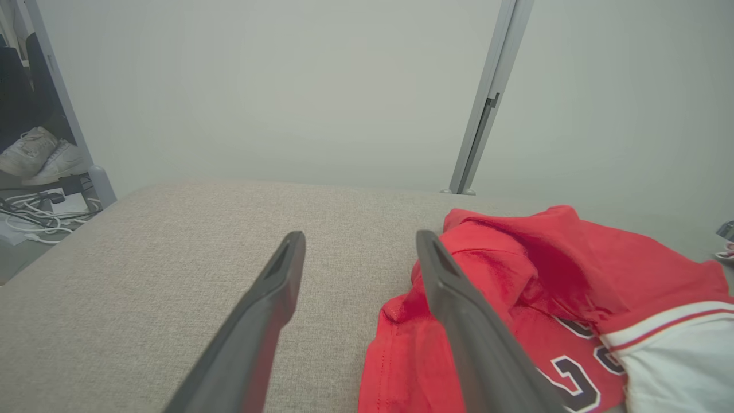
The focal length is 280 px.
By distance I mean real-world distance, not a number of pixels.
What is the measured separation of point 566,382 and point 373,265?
0.19 metres

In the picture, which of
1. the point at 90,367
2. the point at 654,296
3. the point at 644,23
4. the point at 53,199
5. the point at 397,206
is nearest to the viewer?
the point at 90,367

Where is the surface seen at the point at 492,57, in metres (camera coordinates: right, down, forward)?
(0.284, -0.367, 0.627)

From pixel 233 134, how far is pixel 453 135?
0.56 metres

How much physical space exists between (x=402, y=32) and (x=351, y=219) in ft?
1.52

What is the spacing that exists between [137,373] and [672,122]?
1170 mm

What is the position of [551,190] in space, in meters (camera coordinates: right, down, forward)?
(0.545, -0.086, 0.824)

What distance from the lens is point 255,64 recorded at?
2.015 feet

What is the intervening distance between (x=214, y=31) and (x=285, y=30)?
15.0 cm

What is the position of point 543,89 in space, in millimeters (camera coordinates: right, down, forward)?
(428, -316, 670)

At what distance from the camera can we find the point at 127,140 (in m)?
0.69

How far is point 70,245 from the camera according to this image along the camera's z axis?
0.31m

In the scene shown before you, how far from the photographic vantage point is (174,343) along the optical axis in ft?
0.69

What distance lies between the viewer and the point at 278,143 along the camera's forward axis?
714 millimetres

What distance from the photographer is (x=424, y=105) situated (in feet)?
2.22

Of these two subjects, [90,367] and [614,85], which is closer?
[90,367]

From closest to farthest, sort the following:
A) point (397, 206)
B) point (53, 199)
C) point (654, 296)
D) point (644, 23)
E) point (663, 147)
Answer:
point (654, 296), point (397, 206), point (644, 23), point (663, 147), point (53, 199)

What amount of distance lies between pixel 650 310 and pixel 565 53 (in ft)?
2.13

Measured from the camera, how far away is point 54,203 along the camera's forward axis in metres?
0.95

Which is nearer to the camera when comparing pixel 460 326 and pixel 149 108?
pixel 460 326

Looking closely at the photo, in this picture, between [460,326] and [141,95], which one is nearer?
[460,326]

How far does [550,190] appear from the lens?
82.4 cm

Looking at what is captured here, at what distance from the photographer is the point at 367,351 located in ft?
0.67
